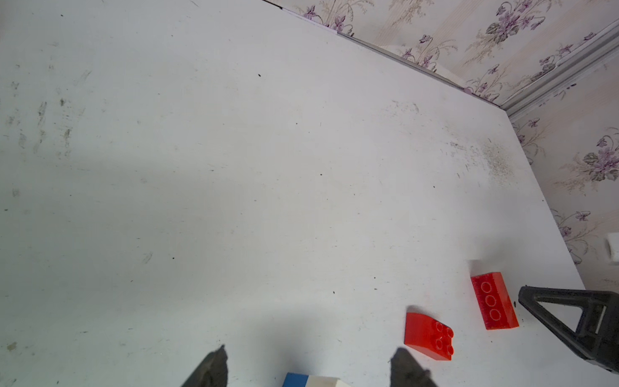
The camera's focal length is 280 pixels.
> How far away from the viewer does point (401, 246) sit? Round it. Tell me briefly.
It's about 0.35 meters away.
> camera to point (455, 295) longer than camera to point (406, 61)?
Nope.
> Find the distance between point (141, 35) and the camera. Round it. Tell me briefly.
Looks like 0.30 meters.
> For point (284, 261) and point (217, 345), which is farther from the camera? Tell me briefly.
Point (284, 261) is more distant.
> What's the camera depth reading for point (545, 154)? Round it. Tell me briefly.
Estimated at 0.69 meters.
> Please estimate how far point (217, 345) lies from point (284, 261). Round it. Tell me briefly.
0.09 meters
